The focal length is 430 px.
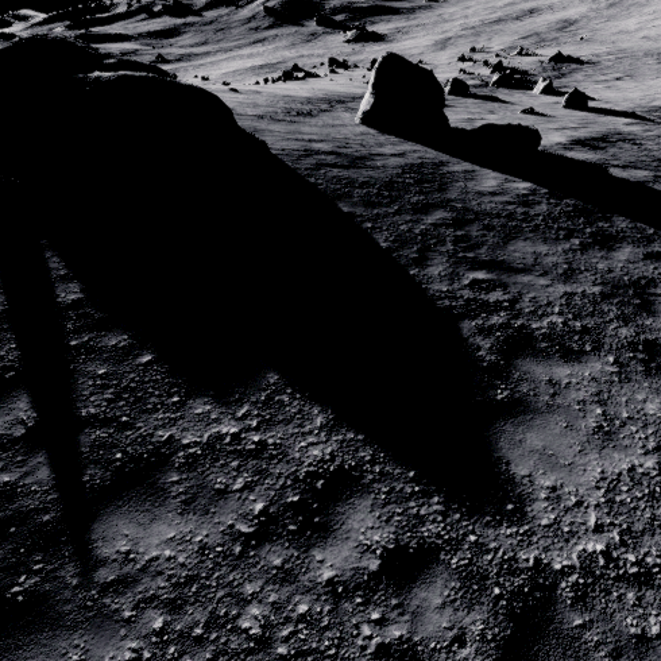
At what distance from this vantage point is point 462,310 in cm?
768

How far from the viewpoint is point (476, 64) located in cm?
5234

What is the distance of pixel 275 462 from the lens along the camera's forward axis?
496cm

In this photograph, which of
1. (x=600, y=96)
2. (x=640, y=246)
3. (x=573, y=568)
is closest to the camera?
(x=573, y=568)

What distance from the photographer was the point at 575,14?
257 ft

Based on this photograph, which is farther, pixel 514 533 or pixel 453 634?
pixel 514 533

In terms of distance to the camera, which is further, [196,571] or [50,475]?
[50,475]

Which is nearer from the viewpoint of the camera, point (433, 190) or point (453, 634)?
point (453, 634)

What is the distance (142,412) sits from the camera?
527 centimetres

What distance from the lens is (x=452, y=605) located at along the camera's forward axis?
4.02 metres

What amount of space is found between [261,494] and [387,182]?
9.68 metres

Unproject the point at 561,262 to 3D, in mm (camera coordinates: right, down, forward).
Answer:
(4844, -1418, 9280)

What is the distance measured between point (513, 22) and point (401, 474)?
101 metres

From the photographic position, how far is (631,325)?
7669mm

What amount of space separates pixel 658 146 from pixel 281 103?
16557 mm

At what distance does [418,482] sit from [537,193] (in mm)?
10459

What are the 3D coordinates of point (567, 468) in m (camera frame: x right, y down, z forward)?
(2.85, 1.68, 5.27)

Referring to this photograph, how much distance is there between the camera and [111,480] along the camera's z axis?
4551mm

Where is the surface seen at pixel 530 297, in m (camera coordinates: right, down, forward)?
(3.70, -0.60, 8.16)

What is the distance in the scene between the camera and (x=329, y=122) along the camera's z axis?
1757 cm

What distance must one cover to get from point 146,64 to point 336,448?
55.7 feet

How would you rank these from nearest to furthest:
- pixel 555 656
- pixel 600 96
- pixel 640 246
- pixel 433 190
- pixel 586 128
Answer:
pixel 555 656 → pixel 640 246 → pixel 433 190 → pixel 586 128 → pixel 600 96

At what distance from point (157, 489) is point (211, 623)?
1471 millimetres
